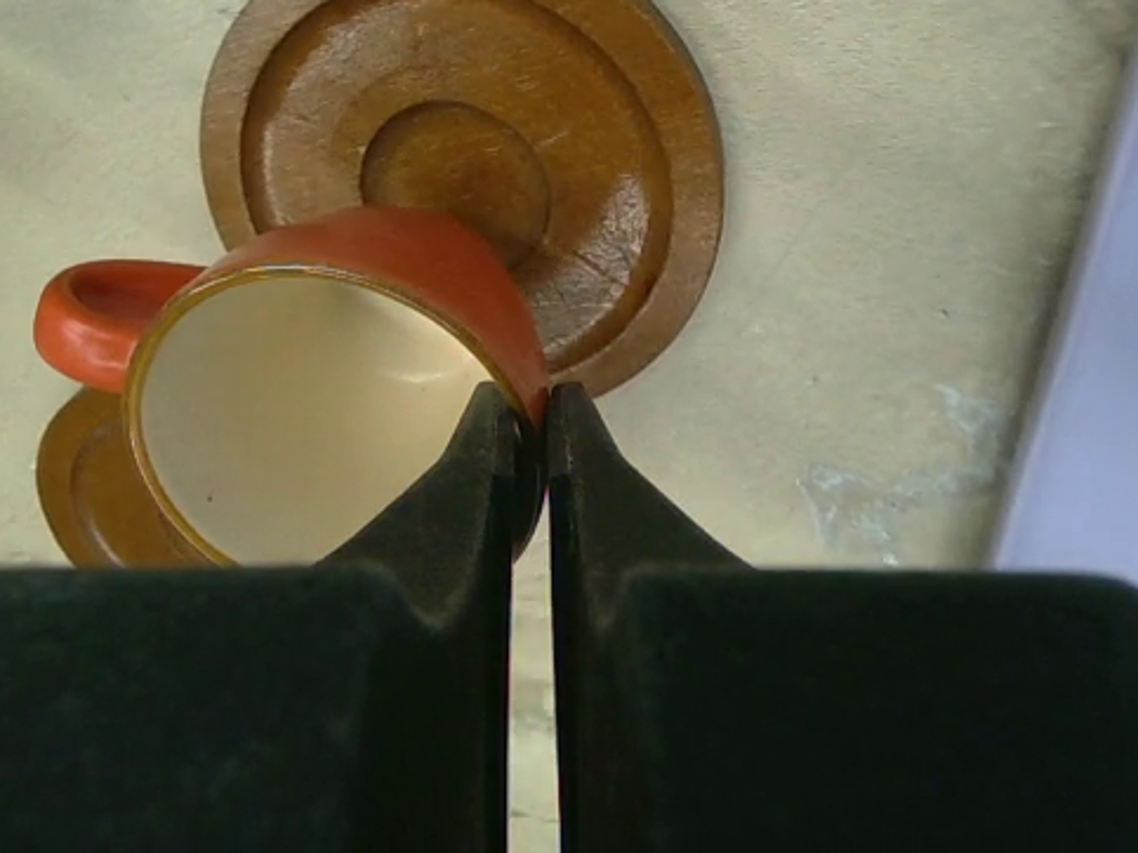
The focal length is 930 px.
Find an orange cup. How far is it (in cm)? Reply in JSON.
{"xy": [298, 375], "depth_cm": 16.7}
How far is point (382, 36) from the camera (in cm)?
17.7
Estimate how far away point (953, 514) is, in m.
0.220
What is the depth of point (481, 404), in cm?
13.1
